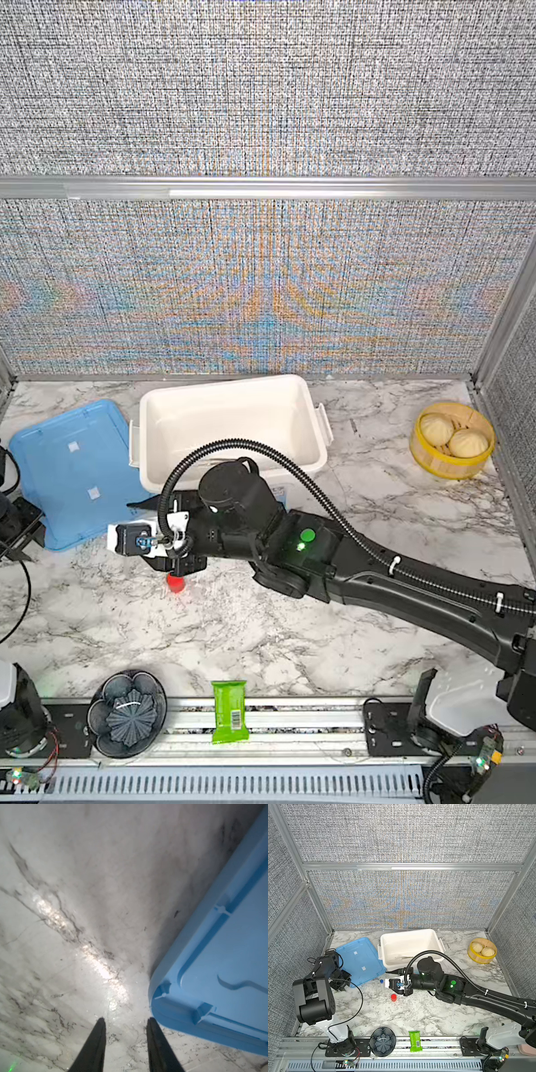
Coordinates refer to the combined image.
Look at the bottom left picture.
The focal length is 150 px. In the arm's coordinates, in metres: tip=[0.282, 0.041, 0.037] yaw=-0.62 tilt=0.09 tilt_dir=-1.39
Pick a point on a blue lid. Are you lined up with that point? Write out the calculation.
Blue lid: at (252, 966)
Where the gripper would land: (120, 985)
Gap right in the image ≈ 0.096 m
Gap up in the image ≈ 0.023 m
Image right, in the arm's axes = (cos(yaw), sin(yaw)) = (cos(-0.62), sin(-0.62)) = (0.814, -0.581)
Image up, in the arm's axes = (-sin(yaw), cos(yaw)) = (0.581, 0.814)
Move = gap right × image right + gap up × image up = 0.096 × (0.814, -0.581) + 0.023 × (0.581, 0.814) = (0.092, -0.037) m
Target = tip + move = (0.282, 0.041) + (0.092, -0.037) = (0.374, 0.004) m
Length of the move = √(0.092² + (-0.037)²) = 0.099 m
Lined up (within 0.02 m)? 0.099 ≥ 0.02, so no
